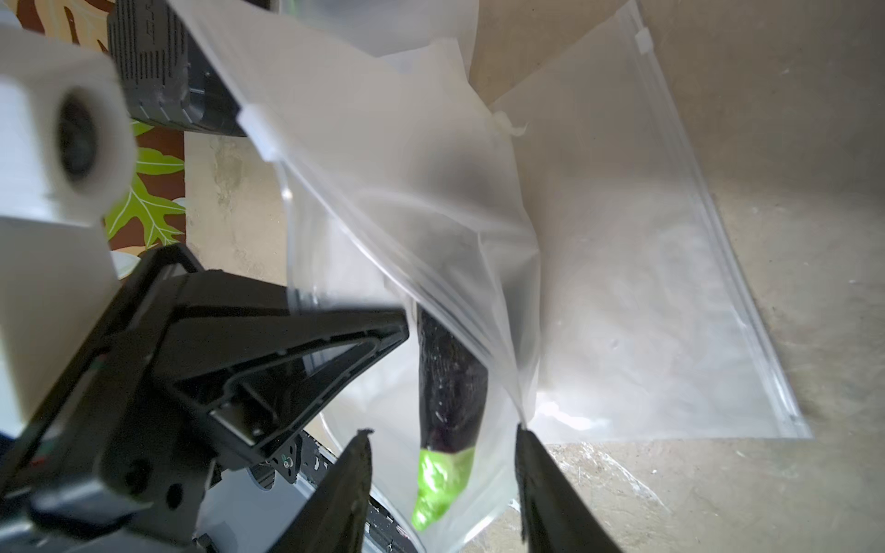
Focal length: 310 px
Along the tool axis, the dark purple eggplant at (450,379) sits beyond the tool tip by 30 mm.
